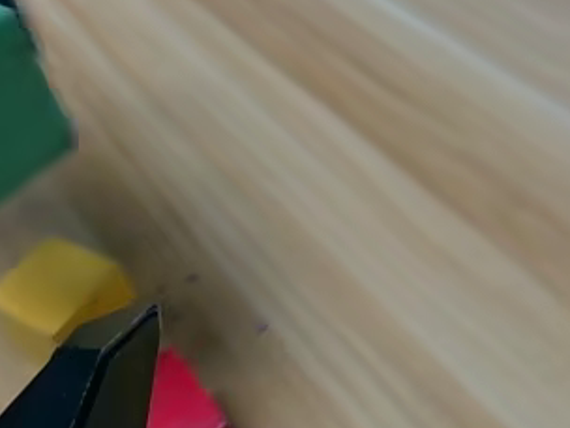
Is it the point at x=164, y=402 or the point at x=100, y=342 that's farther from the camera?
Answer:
the point at x=164, y=402
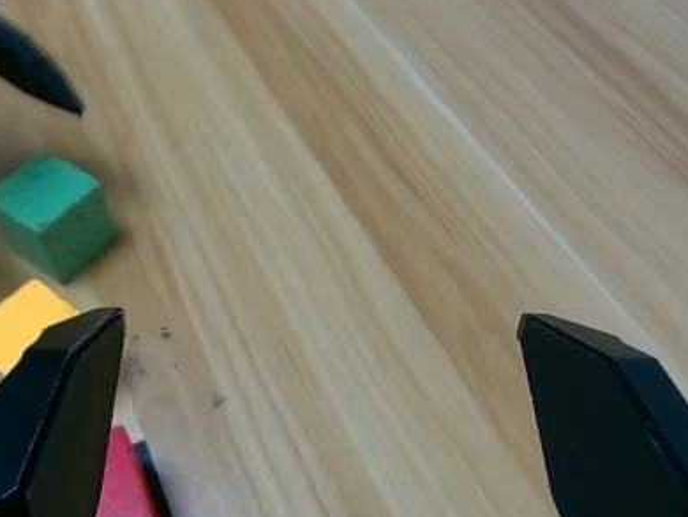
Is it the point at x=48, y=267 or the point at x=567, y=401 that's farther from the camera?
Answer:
the point at x=48, y=267
